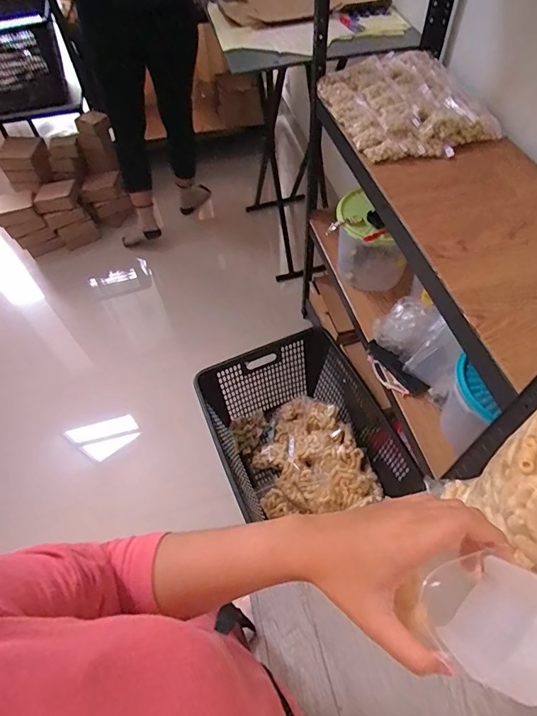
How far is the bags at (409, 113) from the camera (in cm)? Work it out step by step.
Edges: (327, 110), (488, 110)
Physical size ≈ 34.7 cm
Size in pixels = 488 - 327 = 161 px
Focal length ≈ 420 px
Depth = focal length × physical size / size in pixels = 420 × 34.7 / 161 = 90.5 cm
